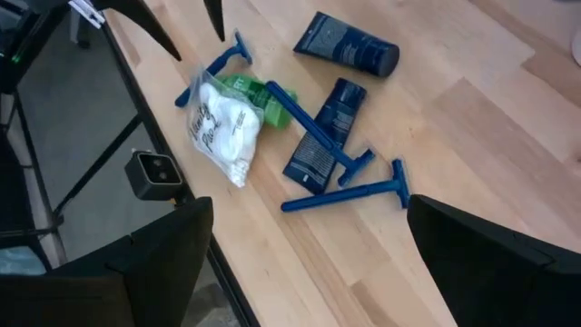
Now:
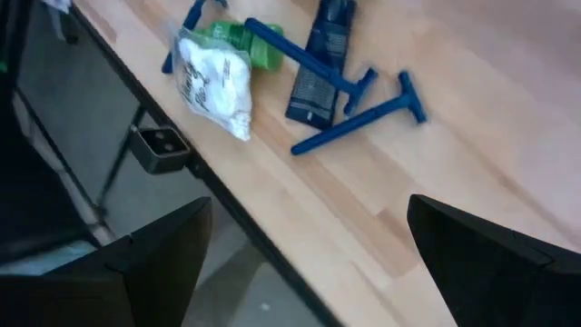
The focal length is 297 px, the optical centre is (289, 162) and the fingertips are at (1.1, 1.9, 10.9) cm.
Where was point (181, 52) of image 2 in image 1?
[200, 93]
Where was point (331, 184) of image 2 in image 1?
[313, 247]
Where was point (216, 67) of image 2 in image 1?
[230, 115]
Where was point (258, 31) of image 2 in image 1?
[276, 94]
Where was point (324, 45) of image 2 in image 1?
[332, 120]
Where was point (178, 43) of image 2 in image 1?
[199, 84]
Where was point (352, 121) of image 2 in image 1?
[344, 192]
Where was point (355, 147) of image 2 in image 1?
[342, 217]
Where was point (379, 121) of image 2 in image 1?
[369, 198]
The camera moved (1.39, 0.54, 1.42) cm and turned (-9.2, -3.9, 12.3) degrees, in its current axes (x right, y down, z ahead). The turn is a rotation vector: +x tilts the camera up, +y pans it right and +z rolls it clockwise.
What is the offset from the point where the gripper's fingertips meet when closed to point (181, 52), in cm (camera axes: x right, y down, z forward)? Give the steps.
In image 1: (200, 93)
Lens distortion: small
Without the rotation = (200, 93) rotated by (9.2, 3.9, -12.3) degrees = (200, 62)
Parallax in x = 200 − 181 = 19 px
Pixels from centre = 200 − 289 = -89 px
Depth = (focal length × move right − pixels from centre × move ahead) / parallax = (297 × 1.39 − (-89) × 1.42) / 19 = (412.83 − (-126.38)) / 19 = 539.21 / 19 = 28.4 cm
Right of the camera ≈ -10.5 cm
Down from the camera ≈ -10.7 cm
Offset = (right, down, depth) − fingertips = (-10.5, -10.7, 28.4) − (1.1, 1.9, 10.9) = (-11.6, -12.6, 17.5) cm
Is that point where the fingertips would close? no
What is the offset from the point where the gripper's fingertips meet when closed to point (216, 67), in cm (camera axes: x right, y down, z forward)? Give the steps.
In image 1: (230, 115)
Lens distortion: small
Without the rotation = (230, 115) rotated by (9.2, 3.9, -12.3) degrees = (235, 78)
Parallax in x = 235 − 216 = 19 px
Pixels from centre = 235 − 289 = -54 px
Depth = (focal length × move right − pixels from centre × move ahead) / parallax = (297 × 1.39 − (-54) × 1.42) / 19 = (412.83 − (-76.68)) / 19 = 489.51 / 19 = 25.8 cm
Right of the camera = (x − centre x) × depth / focal length = (216 − 289) × 25.8 / 297 = -6.3 cm
Down from the camera = (y − centre y) × depth / focal length = (67 − 162) × 25.8 / 297 = -8.3 cm
Offset = (right, down, depth) − fingertips = (-6.3, -8.3, 25.8) − (1.1, 1.9, 10.9) = (-7.4, -10.2, 14.9) cm
Is that point where the fingertips would close? no
